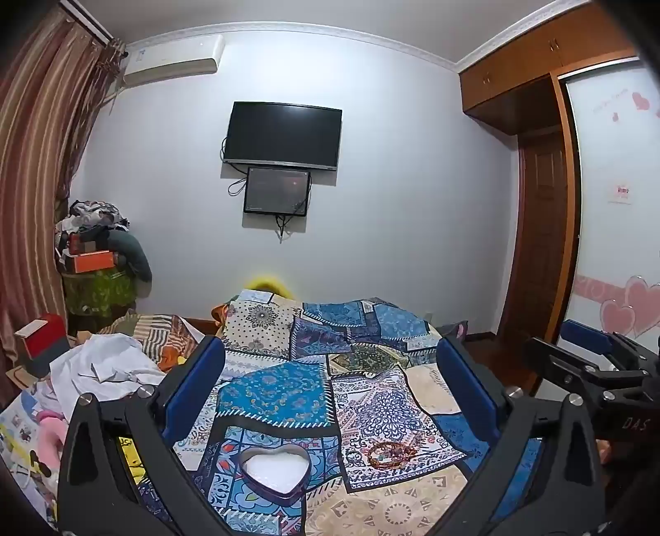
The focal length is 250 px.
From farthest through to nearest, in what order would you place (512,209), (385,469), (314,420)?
1. (512,209)
2. (314,420)
3. (385,469)

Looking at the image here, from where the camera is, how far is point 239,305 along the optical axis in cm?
81.5

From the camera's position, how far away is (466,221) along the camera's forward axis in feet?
6.057

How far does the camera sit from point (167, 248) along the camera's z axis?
58.72 inches

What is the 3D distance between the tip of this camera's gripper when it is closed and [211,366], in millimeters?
63

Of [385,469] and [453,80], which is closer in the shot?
[385,469]

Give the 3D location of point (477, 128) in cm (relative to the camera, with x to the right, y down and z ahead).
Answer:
(130.6, -121.9, 173.4)

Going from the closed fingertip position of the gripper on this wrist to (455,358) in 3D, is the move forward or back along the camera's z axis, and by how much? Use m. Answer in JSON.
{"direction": "back", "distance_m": 0.036}

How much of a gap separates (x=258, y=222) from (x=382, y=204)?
0.849m

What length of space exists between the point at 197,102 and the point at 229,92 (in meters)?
0.240

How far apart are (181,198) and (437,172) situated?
1870 mm

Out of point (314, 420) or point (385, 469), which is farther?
point (314, 420)

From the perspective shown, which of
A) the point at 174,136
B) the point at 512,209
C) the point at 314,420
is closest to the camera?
the point at 314,420

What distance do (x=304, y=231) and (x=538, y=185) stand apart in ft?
6.623

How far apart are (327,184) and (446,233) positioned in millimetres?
990

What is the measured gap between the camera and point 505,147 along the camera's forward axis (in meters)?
1.813

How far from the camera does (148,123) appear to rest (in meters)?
1.290

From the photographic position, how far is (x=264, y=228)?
1597 millimetres

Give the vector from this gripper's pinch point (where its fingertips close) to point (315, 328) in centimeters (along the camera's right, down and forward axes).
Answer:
(-5.3, 18.6, 74.3)

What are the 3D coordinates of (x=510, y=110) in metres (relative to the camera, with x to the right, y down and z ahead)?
(1.416, -1.231, 1.338)

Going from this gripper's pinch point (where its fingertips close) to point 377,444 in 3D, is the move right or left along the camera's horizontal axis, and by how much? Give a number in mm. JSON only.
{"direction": "right", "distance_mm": 69}

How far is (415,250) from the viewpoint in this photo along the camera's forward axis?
180.5 cm

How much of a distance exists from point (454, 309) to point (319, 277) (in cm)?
120.5

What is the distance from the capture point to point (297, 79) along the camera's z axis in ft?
4.710

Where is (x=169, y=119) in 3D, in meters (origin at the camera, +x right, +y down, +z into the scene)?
(-1.162, -1.057, 1.326)

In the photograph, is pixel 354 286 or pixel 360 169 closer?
pixel 360 169

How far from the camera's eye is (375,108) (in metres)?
1.571
